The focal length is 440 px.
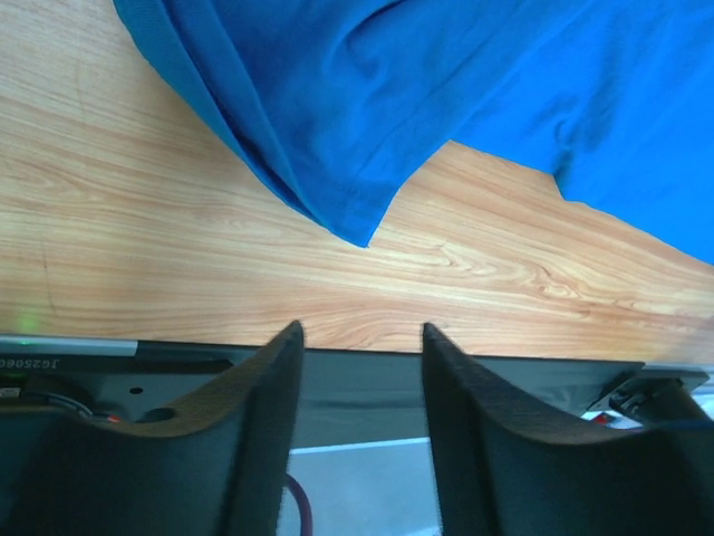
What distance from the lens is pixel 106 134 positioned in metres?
0.140

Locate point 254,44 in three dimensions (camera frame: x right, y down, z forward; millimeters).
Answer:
(-32, -66, 127)

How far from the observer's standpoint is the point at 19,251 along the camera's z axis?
0.160 metres

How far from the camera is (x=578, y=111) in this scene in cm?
18.5

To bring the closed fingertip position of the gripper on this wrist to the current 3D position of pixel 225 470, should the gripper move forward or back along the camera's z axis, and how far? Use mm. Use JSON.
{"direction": "back", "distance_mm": 82}

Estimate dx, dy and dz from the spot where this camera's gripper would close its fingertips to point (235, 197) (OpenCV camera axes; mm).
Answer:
(-50, -50, 22)

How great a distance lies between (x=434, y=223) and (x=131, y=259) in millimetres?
137

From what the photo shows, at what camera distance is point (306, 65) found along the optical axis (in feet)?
0.417

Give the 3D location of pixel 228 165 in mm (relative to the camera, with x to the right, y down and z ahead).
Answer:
(-51, -39, 161)

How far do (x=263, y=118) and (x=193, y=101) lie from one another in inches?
0.81

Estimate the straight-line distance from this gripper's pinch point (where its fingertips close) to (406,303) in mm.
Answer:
111

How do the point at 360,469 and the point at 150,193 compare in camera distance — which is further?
the point at 360,469

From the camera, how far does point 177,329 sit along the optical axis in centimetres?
21.5

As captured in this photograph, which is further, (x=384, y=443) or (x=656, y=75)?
(x=384, y=443)

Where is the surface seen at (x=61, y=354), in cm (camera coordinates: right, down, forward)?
(-14.3, 3.9, 20.3)

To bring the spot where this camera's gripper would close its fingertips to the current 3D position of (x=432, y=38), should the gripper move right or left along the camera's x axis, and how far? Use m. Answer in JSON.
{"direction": "right", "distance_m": 0.022}

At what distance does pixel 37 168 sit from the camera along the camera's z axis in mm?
141

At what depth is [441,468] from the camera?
111 mm

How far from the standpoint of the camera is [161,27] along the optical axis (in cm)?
10.7

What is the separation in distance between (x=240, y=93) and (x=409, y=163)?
0.266 ft

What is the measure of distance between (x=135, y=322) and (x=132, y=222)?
0.195 ft

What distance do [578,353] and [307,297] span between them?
11.11 inches

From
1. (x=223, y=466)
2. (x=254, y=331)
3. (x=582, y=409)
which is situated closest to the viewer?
(x=223, y=466)

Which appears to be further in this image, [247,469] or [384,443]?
[384,443]

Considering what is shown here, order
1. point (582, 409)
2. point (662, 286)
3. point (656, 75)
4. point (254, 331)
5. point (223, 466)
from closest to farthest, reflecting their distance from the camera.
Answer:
point (223, 466) < point (656, 75) < point (254, 331) < point (662, 286) < point (582, 409)

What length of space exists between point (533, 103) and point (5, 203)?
199mm

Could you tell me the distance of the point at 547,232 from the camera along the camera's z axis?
248mm
